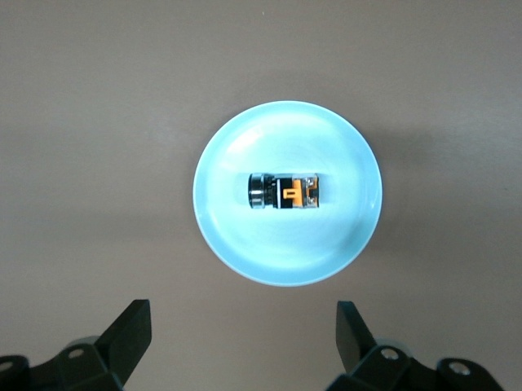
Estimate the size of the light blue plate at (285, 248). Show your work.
Real size ≈ 18.5 cm
Edge pixels: (193, 193), (381, 193)
Size in the image = 381 - 193 = 188 px
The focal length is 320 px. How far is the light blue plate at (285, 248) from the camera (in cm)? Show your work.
Distance = focal length * real size / size in the image = 320 * 18.5 / 188 = 31.5 cm
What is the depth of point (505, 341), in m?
0.34
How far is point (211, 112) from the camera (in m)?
0.32
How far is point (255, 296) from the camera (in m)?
0.35
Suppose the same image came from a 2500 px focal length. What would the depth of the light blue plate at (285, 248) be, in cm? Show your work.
Distance = focal length * real size / size in the image = 2500 * 18.5 / 188 = 246.0 cm
